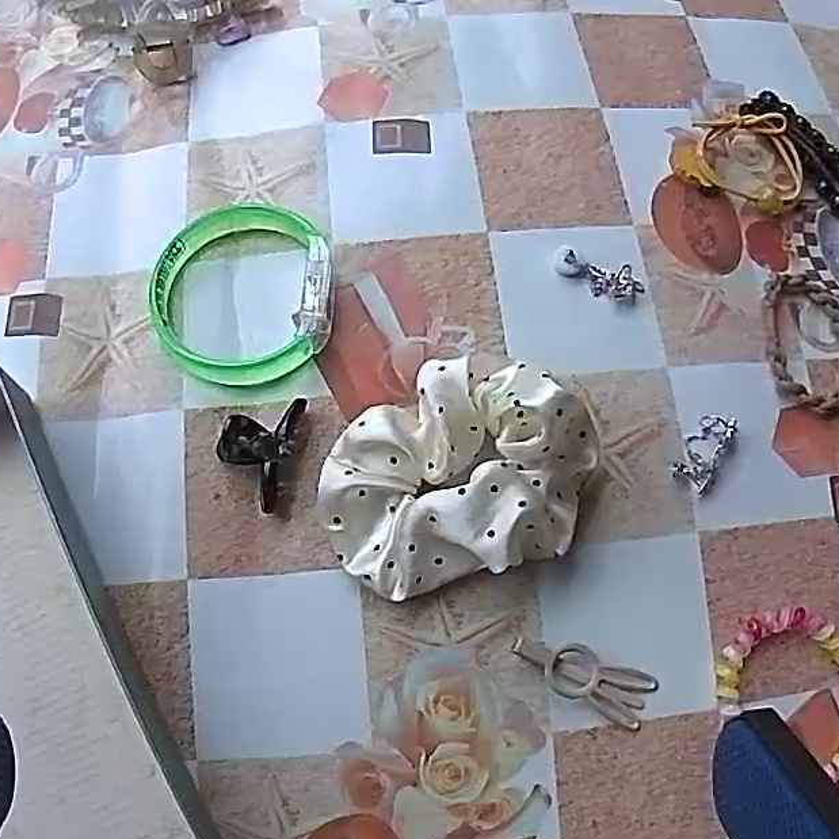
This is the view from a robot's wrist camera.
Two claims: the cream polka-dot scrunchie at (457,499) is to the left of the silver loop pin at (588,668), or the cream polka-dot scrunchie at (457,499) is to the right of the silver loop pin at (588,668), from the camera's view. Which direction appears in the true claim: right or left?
left
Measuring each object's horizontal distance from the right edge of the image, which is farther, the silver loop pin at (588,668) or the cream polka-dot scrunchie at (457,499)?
the cream polka-dot scrunchie
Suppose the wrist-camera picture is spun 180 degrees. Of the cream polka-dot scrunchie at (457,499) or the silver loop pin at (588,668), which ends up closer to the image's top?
the silver loop pin
